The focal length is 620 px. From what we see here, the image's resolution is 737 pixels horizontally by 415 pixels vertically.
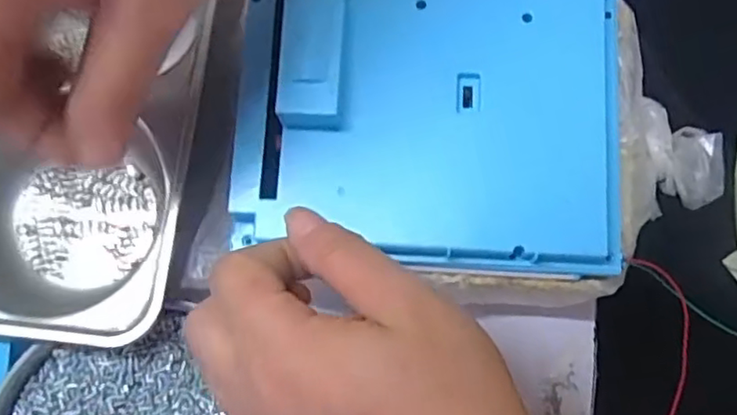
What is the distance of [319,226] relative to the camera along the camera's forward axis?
219 mm

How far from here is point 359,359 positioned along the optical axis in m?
0.177

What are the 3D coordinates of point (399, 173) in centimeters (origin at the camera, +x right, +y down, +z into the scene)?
(1.3, -1.4, 25.0)

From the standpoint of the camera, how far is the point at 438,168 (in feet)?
0.820

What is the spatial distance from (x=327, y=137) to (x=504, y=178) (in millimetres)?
73

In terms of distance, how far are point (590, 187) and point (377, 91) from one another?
94 mm

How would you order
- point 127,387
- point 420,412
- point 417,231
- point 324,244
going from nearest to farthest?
1. point 420,412
2. point 324,244
3. point 417,231
4. point 127,387

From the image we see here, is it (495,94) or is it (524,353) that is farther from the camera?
(524,353)

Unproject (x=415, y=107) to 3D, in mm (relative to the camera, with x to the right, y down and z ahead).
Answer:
(19, -41, 255)

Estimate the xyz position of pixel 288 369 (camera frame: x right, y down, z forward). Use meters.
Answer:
(-0.023, 0.047, 0.179)

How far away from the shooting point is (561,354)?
0.286 metres

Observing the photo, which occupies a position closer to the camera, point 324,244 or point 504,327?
point 324,244

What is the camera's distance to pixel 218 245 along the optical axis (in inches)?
10.68

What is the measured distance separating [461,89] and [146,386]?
0.623ft

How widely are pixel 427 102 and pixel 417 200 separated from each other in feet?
0.135

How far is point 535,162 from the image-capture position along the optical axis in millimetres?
247

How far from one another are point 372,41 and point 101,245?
0.526 ft

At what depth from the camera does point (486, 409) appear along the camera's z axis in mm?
170

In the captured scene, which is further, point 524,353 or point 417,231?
point 524,353

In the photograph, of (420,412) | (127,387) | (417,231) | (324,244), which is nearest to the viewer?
(420,412)

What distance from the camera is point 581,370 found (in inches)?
11.19

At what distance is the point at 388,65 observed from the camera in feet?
0.845

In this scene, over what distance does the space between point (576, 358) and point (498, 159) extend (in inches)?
4.25
